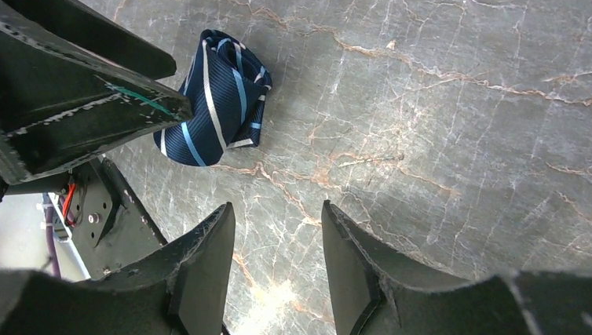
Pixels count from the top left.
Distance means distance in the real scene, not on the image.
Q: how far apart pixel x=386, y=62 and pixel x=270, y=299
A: Approx. 15.6 cm.
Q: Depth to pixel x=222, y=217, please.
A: Approx. 12.2 cm.
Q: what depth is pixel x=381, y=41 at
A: Approx. 17.3 cm.
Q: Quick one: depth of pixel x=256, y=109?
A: Approx. 20.3 cm.
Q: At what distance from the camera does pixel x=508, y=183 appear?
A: Approx. 14.5 cm.
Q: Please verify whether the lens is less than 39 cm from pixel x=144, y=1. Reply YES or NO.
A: YES.
